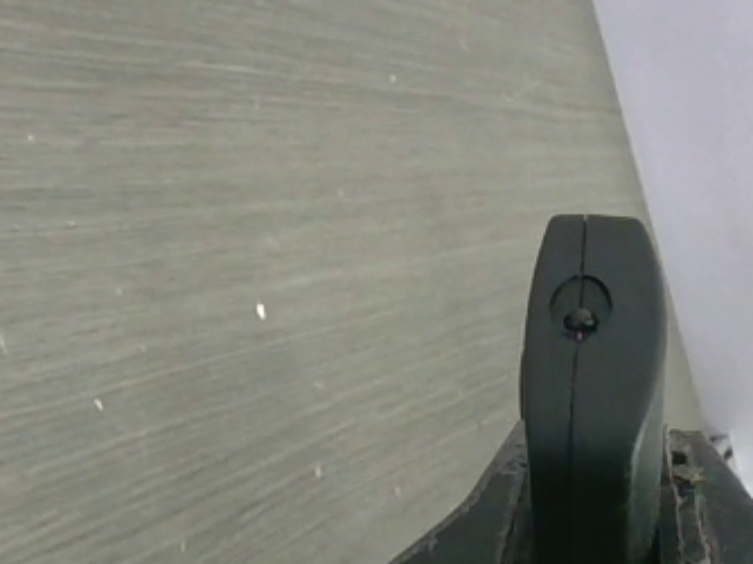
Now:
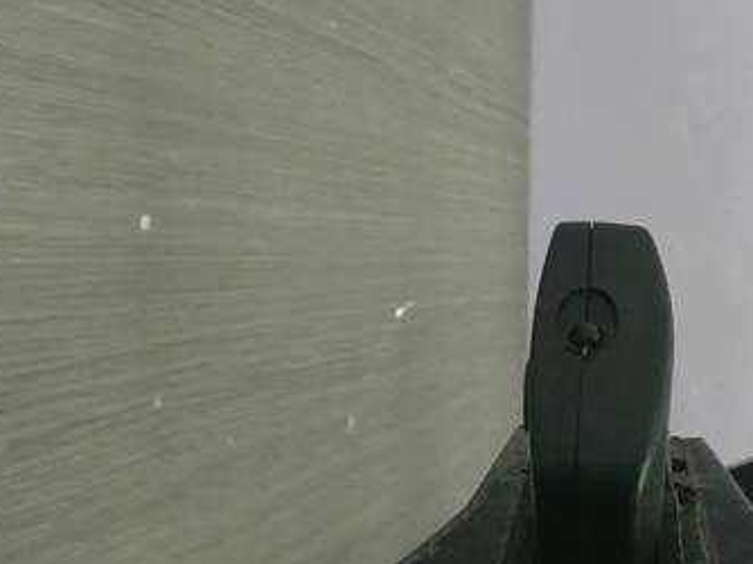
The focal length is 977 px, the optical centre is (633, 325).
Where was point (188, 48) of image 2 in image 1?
[257, 141]
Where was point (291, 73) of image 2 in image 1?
[364, 134]
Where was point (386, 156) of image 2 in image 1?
[481, 186]
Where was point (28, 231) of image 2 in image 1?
[154, 346]
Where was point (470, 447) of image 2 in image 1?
hidden
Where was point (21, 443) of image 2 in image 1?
[199, 537]
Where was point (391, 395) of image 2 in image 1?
hidden
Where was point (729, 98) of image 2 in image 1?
out of view
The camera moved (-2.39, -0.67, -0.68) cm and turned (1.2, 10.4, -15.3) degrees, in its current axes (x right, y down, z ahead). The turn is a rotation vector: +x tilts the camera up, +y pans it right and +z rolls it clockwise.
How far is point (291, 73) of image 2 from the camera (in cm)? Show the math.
Match in image 1: (364, 134)
Lens distortion: small
Without the rotation = (364, 134) rotated by (-1.2, -10.4, 15.3) degrees = (228, 51)
Disparity in x = 228 − 291 = -63 px
Pixels from centre = 228 − 633 = -405 px
Depth = (focal length × move right − pixels from centre × move ahead) / disparity = (977 × (-2.39) − (-405) × (-0.68)) / (-63) = (-2335.03 − 275.4) / (-63) = -2610.43 / (-63) = 41.4 cm
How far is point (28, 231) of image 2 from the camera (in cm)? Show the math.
Match in image 1: (154, 346)
Lens distortion: small
Without the rotation = (154, 346) rotated by (-1.2, -10.4, 15.3) degrees = (-77, 203)
Disparity in x = -77 − 28 = -105 px
Pixels from centre = -77 − 633 = -710 px
Depth = (focal length × move right − pixels from centre × move ahead) / disparity = (977 × (-2.39) − (-710) × (-0.68)) / (-105) = (-2335.03 − 482.8) / (-105) = -2817.83 / (-105) = 26.8 cm
